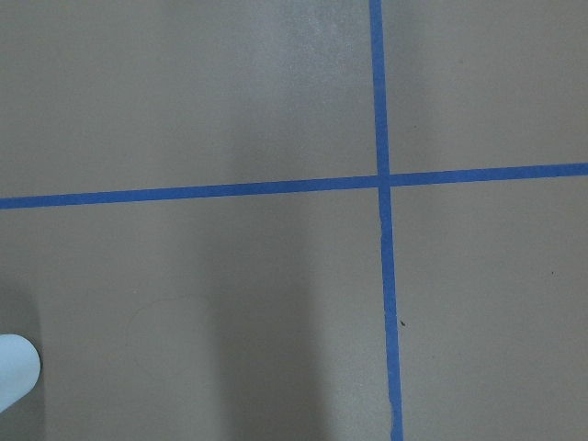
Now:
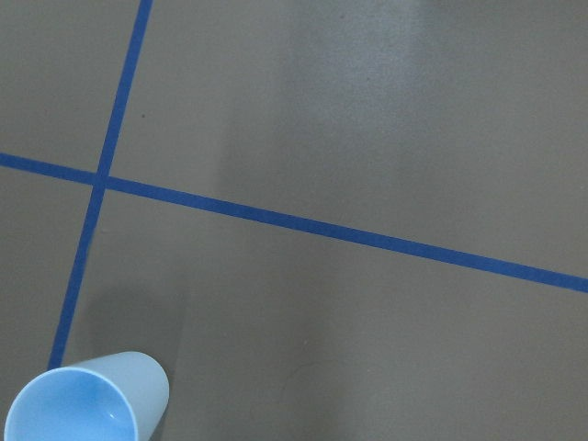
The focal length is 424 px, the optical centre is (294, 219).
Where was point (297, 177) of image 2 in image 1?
[68, 187]
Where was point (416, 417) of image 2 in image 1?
[205, 338]
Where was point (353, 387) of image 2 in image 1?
[153, 330]
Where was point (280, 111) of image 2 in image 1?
[43, 142]
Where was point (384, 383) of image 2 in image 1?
[174, 320]
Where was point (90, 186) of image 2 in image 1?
out of view
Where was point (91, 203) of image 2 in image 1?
out of view
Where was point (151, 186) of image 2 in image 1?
out of view
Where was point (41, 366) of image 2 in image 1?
out of view
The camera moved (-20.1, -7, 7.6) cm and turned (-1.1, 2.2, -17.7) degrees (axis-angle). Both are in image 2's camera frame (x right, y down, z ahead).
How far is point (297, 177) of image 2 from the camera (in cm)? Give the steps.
Same point in image 1: (68, 187)
Lens distortion: small
With the camera's turn undone = (68, 187) rotated by (1.1, -2.2, 17.7) degrees = (69, 107)
Disparity in x = 69 - 297 = -228 px
Pixels from centre = 69 - 294 = -225 px
Depth = (focal length * move right - pixels from centre * move ahead) / disparity = (424 * (-20.1) - (-225) * 7.6) / (-228) = (-8522.4 - (-1710)) / (-228) = -6812.4 / (-228) = 29.9 cm
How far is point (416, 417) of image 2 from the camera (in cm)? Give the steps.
Same point in image 1: (205, 338)
Lens distortion: small
With the camera's turn undone = (205, 338) rotated by (1.1, -2.2, 17.7) degrees = (158, 295)
Disparity in x = 158 - 416 = -258 px
Pixels from centre = 158 - 294 = -136 px
Depth = (focal length * move right - pixels from centre * move ahead) / disparity = (424 * (-20.1) - (-136) * 7.6) / (-258) = (-8522.4 - (-1033.6)) / (-258) = -7488.8 / (-258) = 29.0 cm
